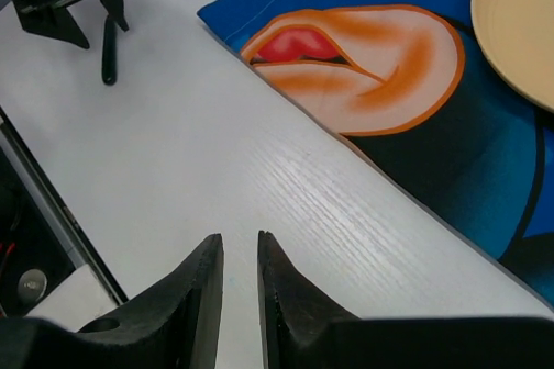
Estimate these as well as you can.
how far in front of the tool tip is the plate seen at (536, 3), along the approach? roughly 24.5 cm
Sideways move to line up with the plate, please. right 22.7 cm
